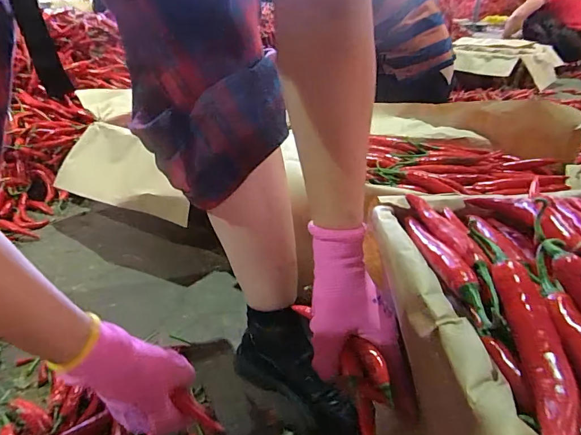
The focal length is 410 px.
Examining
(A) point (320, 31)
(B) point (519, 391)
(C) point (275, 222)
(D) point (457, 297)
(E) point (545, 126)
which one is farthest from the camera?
(E) point (545, 126)

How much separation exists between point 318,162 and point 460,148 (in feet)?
1.803

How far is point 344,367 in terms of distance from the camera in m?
0.361

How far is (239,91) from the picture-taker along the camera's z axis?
0.419 m

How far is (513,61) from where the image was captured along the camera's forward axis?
2.423m

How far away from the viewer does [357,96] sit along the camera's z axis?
1.152ft

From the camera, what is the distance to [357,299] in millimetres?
362

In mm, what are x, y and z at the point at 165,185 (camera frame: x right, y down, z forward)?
(-254, -63, 825)

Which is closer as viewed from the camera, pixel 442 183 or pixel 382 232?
pixel 382 232

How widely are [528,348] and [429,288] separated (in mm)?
74

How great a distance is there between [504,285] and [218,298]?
1.995 feet

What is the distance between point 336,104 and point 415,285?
16.2 cm

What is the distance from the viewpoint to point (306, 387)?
1.783 ft

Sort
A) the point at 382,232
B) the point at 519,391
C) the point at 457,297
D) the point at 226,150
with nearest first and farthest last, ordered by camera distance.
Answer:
1. the point at 519,391
2. the point at 457,297
3. the point at 382,232
4. the point at 226,150

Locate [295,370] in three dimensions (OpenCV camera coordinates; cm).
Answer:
(0.6, 21.0, 55.5)

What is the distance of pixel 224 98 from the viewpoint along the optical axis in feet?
1.357

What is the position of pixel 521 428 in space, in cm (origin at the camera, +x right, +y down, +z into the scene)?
(10.7, 9.8, 18.9)

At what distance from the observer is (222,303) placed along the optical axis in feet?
2.571

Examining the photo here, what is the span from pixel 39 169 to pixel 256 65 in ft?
3.274

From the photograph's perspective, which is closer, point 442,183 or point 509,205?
point 509,205

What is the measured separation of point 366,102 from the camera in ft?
1.166

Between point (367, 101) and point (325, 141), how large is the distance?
4.8 centimetres

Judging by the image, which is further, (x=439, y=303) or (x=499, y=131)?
(x=499, y=131)
